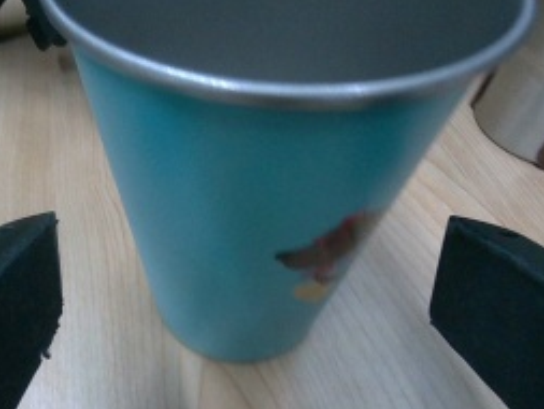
The surface at (56, 93) or the surface at (315, 212), farther from camera? Answer in a sentence.
The farther one is the surface at (56, 93).

depth check: the surface at (293, 392) beyond the surface at (413, 85)?
yes

How far into the scene is the teal cup near (250, 177), counting from the camera? Tell me briefly.
7.8 cm or so.

distance camera the surface at (315, 263)
Tell me briefly.
Somewhere near 10.4 cm.

What's the spatial distance between the teal cup near (250, 177) and the surface at (413, 85)? Tell me briefly.
Roughly 2.8 cm in a straight line.

Is it the surface at (179, 3) or the surface at (338, 201) that's closer to the camera? Answer in a sentence.
I'd say the surface at (338, 201).

